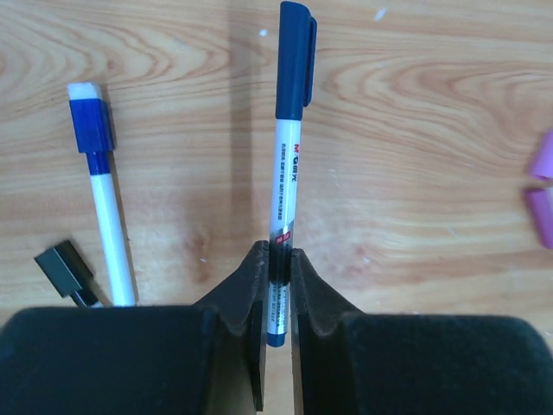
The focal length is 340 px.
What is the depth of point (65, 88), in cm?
15.4
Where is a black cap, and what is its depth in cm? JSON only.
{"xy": [62, 264], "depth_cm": 15.3}
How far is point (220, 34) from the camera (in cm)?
16.4
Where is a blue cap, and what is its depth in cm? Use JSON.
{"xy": [298, 26], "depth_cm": 11.9}
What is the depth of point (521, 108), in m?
0.20
